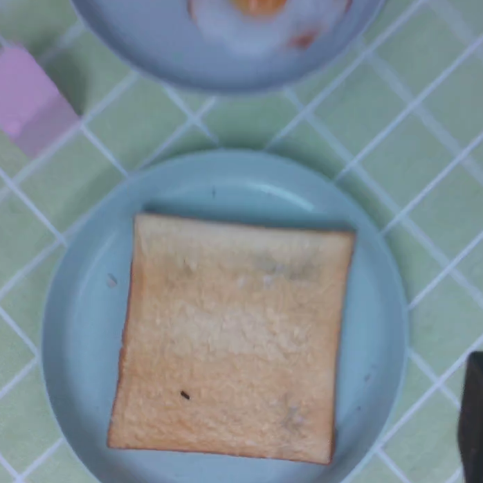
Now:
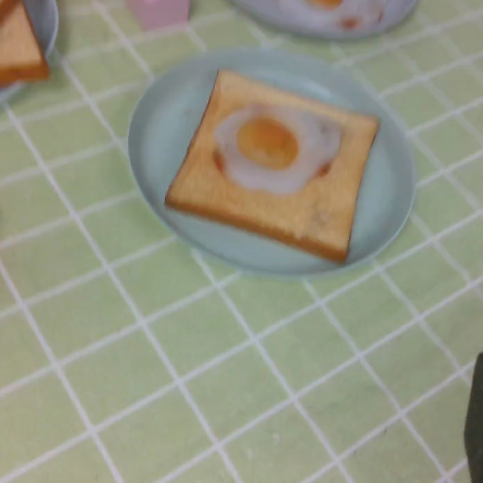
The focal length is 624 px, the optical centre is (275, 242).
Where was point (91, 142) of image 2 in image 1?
[11, 365]
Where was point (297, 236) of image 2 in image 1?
[269, 456]
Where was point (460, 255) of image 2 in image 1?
hidden
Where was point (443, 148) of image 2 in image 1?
[445, 232]
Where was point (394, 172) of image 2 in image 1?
[384, 304]
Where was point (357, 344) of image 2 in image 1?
out of view
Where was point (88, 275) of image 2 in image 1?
out of view
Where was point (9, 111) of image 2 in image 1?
out of view
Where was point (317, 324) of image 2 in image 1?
out of view
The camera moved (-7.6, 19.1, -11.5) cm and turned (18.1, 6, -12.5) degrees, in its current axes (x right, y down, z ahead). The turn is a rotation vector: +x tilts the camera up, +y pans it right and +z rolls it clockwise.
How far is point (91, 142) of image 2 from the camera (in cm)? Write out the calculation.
Same point in image 1: (11, 365)
Lens distortion: small
Without the rotation = (11, 365) rotated by (-18.1, -6, 12.5) degrees = (-153, 521)
Parallax in y = 521 - 142 = 379 px
Pixels from centre = 521 - 242 = 279 px
Depth = (focal length × move down - pixels from centre × move ahead) / parallax = (624 × 19.1 - 279 × (-11.5)) / 379 = (11918.4 - (-3208.5)) / 379 = 15126.9 / 379 = 39.9 cm
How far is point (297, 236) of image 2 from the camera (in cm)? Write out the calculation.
Same point in image 1: (269, 456)
Lens distortion: small
Without the rotation = (269, 456) rotated by (-18.1, -6, 12.5) degrees = (116, 699)
Parallax in y = 699 - 236 = 463 px
Pixels from centre = 699 - 242 = 457 px
Depth = (focal length × move down - pixels from centre × move ahead) / parallax = (624 × 19.1 - 457 × (-11.5)) / 463 = (11918.4 - (-5255.5)) / 463 = 17173.9 / 463 = 37.1 cm
